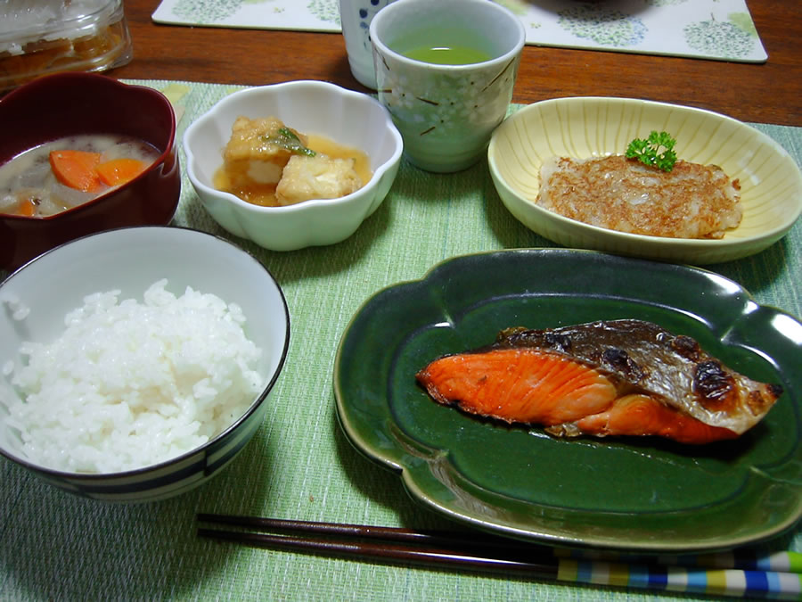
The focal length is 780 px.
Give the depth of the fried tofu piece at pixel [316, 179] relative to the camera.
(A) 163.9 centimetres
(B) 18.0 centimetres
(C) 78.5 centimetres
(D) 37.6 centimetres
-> D
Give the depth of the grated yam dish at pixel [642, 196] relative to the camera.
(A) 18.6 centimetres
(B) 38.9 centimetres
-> B
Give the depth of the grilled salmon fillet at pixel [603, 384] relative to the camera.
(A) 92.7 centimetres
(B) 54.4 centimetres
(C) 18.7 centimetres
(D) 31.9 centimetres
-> D
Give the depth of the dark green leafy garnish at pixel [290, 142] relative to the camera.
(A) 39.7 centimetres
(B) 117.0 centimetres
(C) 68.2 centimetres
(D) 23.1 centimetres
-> A
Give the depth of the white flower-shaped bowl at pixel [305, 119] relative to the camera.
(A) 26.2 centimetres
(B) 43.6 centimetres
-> B
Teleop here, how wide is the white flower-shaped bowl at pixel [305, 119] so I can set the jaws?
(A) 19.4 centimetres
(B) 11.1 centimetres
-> B
